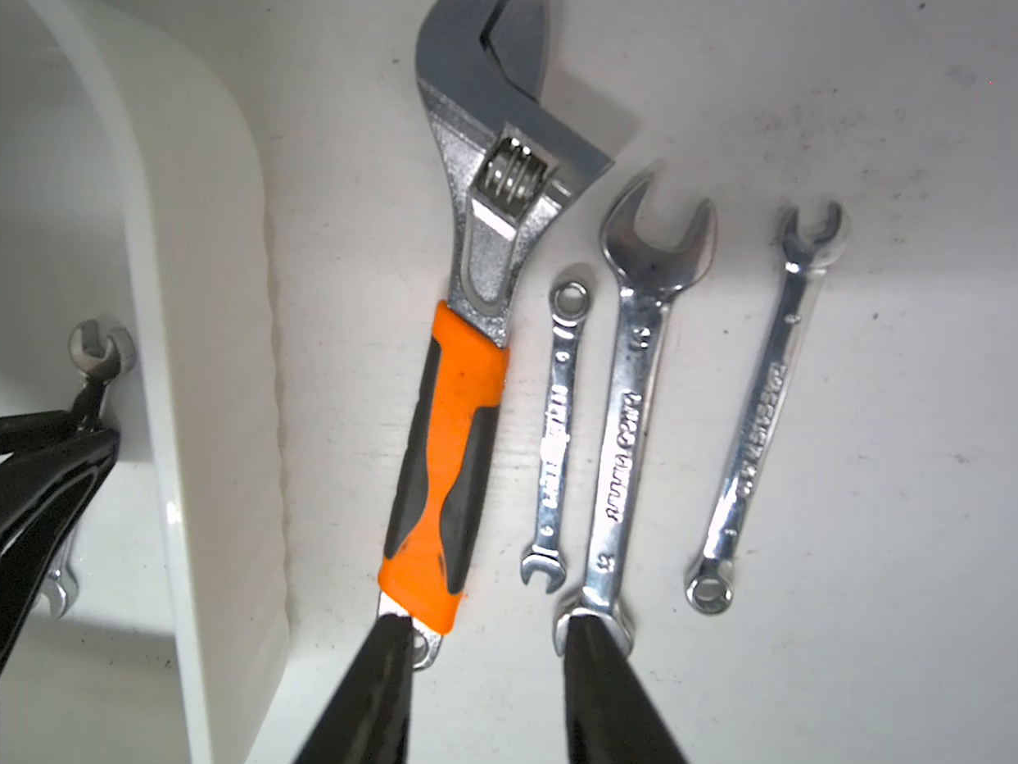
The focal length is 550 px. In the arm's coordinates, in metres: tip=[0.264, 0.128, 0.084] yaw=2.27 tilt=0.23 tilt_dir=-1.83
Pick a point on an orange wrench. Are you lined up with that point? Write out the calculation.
Orange wrench: at (453, 439)
Going straight down, the gripper lands at: (512, 434)
Gap right in the image ~ -0.016 m
Gap up in the image ~ 0.006 m
Image right, in the arm's axes = (cos(yaw), sin(yaw)) = (cos(2.27), sin(2.27)) = (-0.644, 0.765)
Image up, in the arm's axes = (-sin(yaw), cos(yaw)) = (-0.765, -0.644)
Move = gap right * image right + gap up * image up = -0.016 * (-0.644, 0.765) + 0.006 * (-0.765, -0.644) = (0.006, -0.016) m
Goal = tip + move = (0.264, 0.128) + (0.006, -0.016) = (0.270, 0.112) m
Length of the move = sqrt(0.006**2 + (-0.016)**2) = 0.017 m
Lined up (within 0.02 m)? 0.017 < 0.02, so yes
